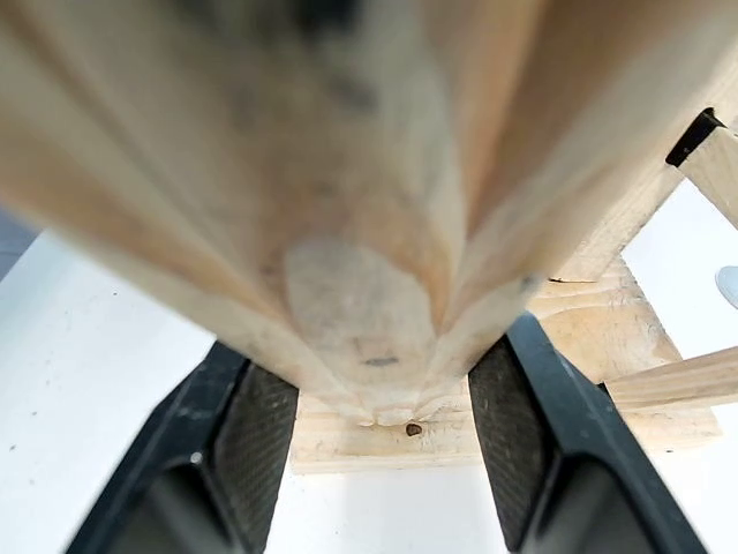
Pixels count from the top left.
Question: I'd like to know the distance between the surface at (206, 375) and the surface at (62, 196).
Answer: 3.6 cm

Question: Find out if the surface at (206, 375) is farther than 3 cm from the camera
Answer: yes

Question: Which is closer: the surface at (544, 357), the surface at (546, 99)?
Answer: the surface at (546, 99)

Question: Does the surface at (702, 261) appear deeper in the image than the surface at (118, 373)?
Answer: yes

Question: Estimate how far from the lens the surface at (277, 457) is.
Answer: 7.3 cm

Question: From this vantage point, how far off is the surface at (62, 196)?
Answer: 3.6 cm

